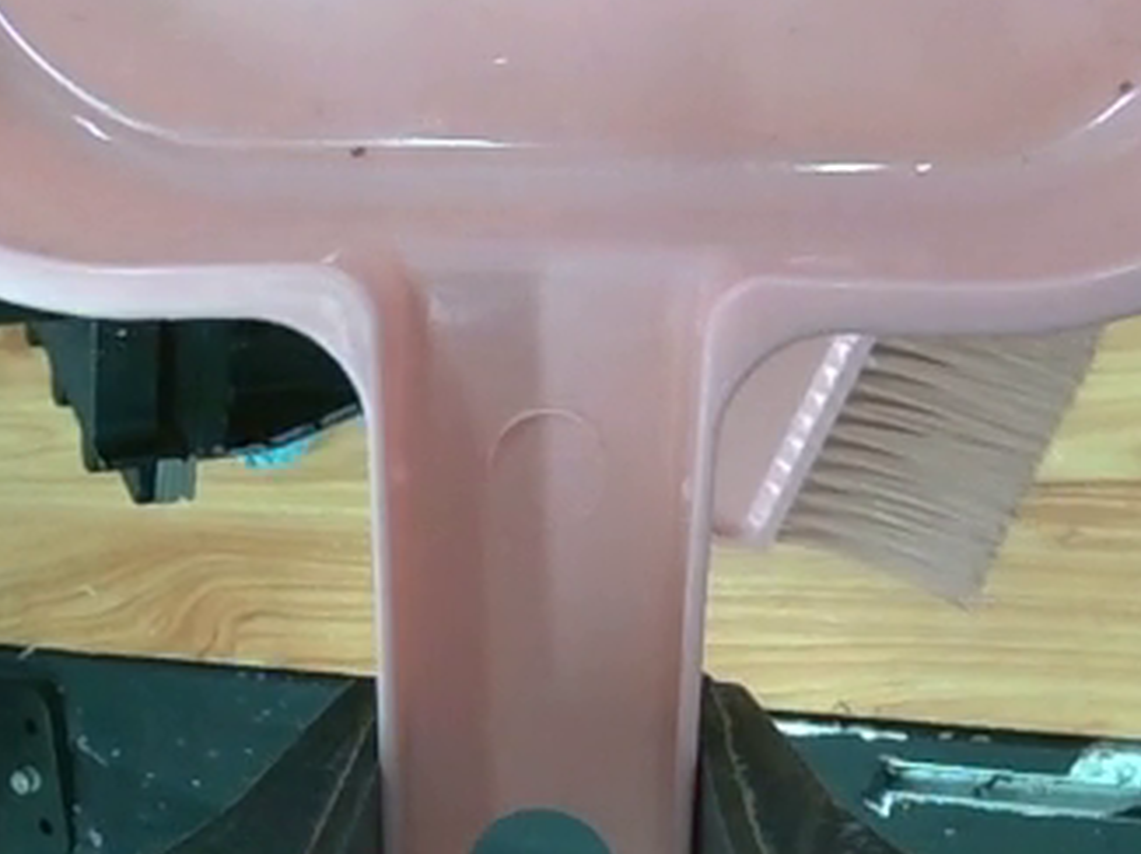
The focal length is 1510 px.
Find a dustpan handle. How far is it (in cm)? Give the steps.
Location: (537, 407)
Endpoints: (386, 761), (690, 752)
Span in the image = √((690 - 386)² + (761 - 752)²) = 304 px
Physical span ≈ 2.4 cm
Depth = focal length · physical span / span in the image = 1510 · 2.4 / 304 = 11.9 cm
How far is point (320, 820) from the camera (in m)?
0.10
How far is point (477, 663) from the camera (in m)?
0.12
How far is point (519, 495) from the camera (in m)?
0.12
